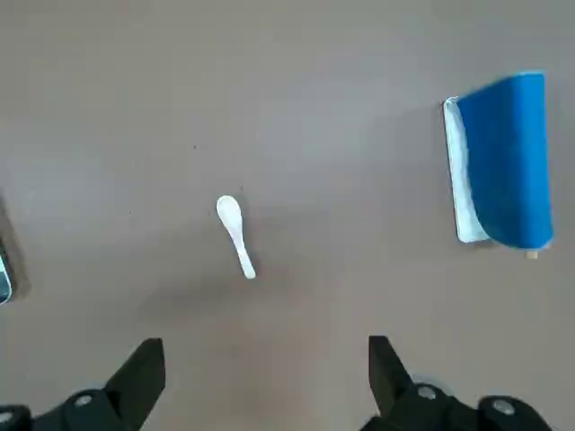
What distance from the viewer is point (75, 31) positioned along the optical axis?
54.1 centimetres

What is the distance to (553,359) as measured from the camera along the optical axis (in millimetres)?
616

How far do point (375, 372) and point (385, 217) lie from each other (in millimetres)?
476

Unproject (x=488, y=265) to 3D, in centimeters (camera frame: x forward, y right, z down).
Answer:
(59.2, 34.2, 8.3)

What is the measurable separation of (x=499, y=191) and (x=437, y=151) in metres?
0.115

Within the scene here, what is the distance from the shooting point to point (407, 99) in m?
0.554

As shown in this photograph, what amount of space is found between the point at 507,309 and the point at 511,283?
0.047 m

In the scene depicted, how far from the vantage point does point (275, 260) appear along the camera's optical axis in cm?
59.2

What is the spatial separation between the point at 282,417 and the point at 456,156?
550 millimetres

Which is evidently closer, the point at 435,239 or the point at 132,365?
the point at 132,365

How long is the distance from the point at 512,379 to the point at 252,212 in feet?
1.815

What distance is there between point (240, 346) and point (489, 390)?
17.96 inches

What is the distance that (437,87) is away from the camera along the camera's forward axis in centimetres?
55.2

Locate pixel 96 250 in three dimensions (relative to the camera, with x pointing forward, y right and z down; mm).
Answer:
(589, -327, 58)

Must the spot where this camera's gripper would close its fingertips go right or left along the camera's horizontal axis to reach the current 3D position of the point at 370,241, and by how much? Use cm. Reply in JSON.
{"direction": "right", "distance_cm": 14.7}

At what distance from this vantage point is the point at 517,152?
0.451 metres

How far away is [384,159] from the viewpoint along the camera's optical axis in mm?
568

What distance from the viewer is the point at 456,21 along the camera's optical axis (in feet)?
1.766

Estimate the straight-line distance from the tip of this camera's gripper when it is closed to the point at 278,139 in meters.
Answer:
0.446

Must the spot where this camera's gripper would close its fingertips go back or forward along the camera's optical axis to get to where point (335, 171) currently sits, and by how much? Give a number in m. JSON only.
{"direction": "forward", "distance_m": 0.415}

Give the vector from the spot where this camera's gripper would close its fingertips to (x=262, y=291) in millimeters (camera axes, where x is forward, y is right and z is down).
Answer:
(443, -36, 73)

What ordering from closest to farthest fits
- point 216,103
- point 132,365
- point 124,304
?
1. point 132,365
2. point 216,103
3. point 124,304

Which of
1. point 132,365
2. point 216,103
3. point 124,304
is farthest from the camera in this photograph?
point 124,304

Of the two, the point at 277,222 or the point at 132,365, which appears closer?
the point at 132,365

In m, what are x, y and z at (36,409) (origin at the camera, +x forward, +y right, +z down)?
(0.630, -0.459, 0.352)

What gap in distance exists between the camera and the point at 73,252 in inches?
23.22
